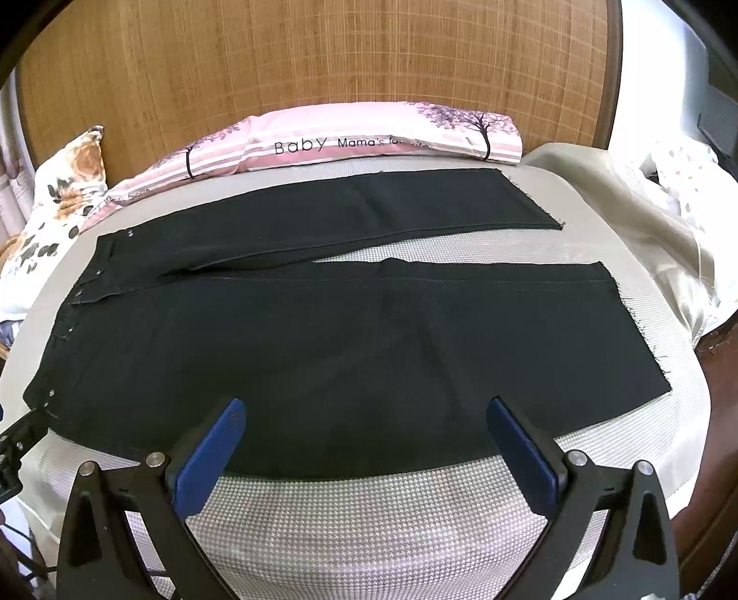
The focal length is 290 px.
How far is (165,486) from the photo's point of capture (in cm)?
5.2

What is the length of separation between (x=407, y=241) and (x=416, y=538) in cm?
28.4

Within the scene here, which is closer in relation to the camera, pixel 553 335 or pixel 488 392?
pixel 488 392

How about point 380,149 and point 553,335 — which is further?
point 380,149

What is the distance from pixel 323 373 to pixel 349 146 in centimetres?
40.7

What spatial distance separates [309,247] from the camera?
11.88 inches

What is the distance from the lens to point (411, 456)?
16.3 cm

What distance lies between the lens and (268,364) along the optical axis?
207mm

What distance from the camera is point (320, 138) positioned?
44.2cm

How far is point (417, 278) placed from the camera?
268mm

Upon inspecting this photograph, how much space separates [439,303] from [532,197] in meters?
0.323

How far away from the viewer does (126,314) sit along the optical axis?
236 millimetres

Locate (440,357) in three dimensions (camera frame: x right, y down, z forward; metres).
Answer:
(0.055, 0.043, 0.213)

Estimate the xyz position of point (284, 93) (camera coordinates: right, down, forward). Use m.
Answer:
(-0.190, -0.474, 0.512)

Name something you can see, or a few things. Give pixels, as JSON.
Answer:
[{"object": "beige blanket", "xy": [625, 207]}]

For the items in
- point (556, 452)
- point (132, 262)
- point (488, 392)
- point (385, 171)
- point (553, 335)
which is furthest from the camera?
point (385, 171)

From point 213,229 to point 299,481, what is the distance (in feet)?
1.028

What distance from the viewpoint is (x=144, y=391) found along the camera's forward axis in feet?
0.603
